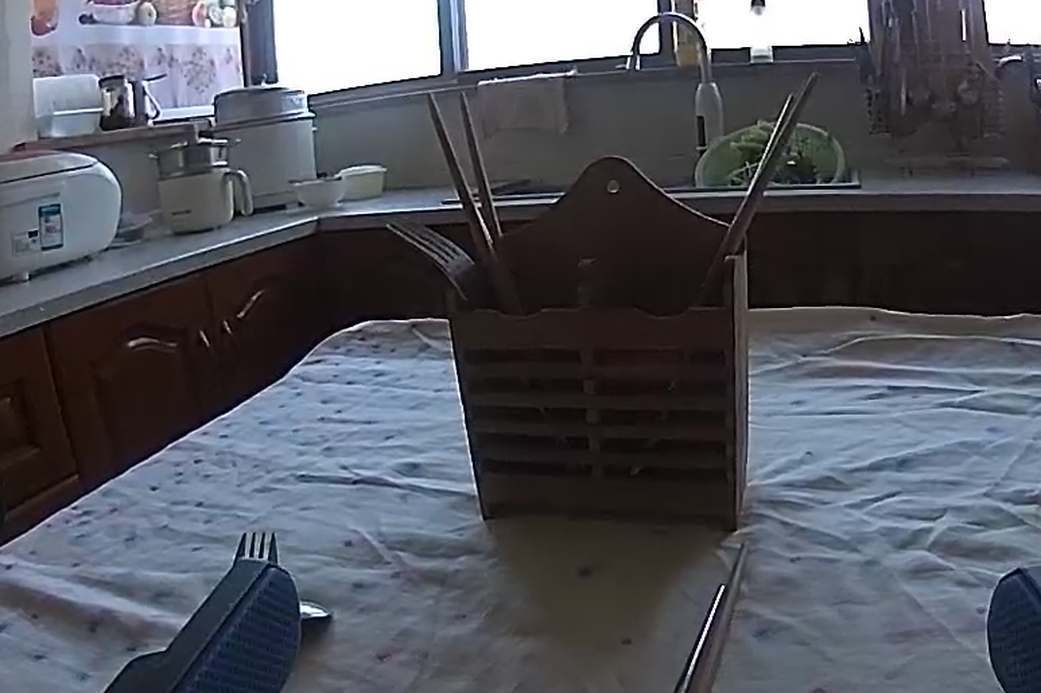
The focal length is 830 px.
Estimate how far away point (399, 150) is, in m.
2.17
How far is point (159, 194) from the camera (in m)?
1.56
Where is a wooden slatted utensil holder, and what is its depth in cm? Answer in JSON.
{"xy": [602, 401], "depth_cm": 41.4}
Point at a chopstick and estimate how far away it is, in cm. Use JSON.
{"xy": [706, 650], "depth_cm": 31.5}
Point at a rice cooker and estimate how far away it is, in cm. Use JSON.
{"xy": [18, 213], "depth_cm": 110.5}
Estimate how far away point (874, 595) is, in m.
0.34
